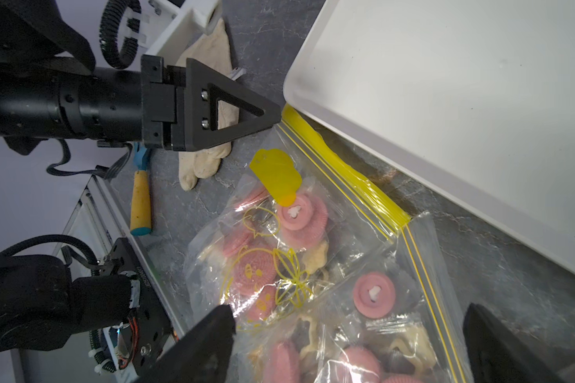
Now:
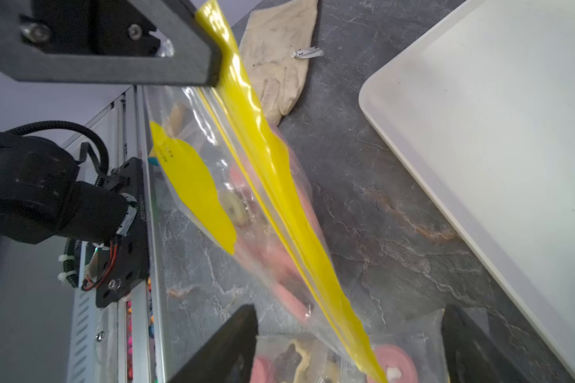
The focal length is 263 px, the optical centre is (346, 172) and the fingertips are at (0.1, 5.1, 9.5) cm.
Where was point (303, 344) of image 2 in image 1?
[307, 312]
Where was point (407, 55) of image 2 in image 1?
[311, 41]
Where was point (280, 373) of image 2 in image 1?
[298, 342]
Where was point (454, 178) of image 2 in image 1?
[382, 127]
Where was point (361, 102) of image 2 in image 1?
[288, 98]
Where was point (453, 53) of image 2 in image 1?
[347, 22]
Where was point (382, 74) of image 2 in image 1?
[298, 67]
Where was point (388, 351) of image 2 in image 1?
[366, 279]
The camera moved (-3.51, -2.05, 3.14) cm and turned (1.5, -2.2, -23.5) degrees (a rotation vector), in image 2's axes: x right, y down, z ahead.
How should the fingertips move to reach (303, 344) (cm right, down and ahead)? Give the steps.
In image 1: (307, 312)
Lens distortion: small
Without the rotation = (307, 312) rotated by (-1.5, 2.2, 23.5) degrees = (262, 294)
Parallax in y = 294 - 344 = -50 px
Pixels from centre = 294 - 172 = 122 px
Depth = (focal length × move down - pixels from centre × move ahead) / parallax = (263 × (-2.05) - 122 × 3.14) / (-50) = (-539.15 - 383.08) / (-50) = -922.23 / (-50) = 18.4 cm
Right of the camera ≈ -3.0 cm
Down from the camera ≈ 11.3 cm
From the fingertips = (right, down, depth) - fingertips = (-3.0, 11.3, 18.4) - (0.1, 5.1, 9.5) = (-3.1, 6.2, 8.9) cm
Is that point where the fingertips would close? no
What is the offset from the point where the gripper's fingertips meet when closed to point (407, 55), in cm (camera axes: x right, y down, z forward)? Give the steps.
In image 1: (311, 41)
Lens distortion: small, but non-square pixels can throw off triangulation
Estimated depth ≈ 27.4 cm
Right of the camera ≈ 6.3 cm
Down from the camera ≈ -11.3 cm
From the fingertips = (right, down, depth) - fingertips = (6.3, -11.3, 27.4) - (0.1, 5.1, 9.5) = (6.2, -16.4, 17.9) cm
Is that point where the fingertips would close? no
